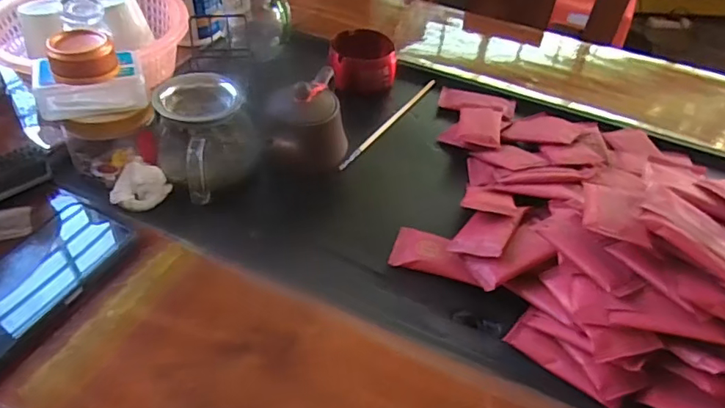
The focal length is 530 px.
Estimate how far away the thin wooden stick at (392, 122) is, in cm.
62.7
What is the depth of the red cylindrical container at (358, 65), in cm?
67.4
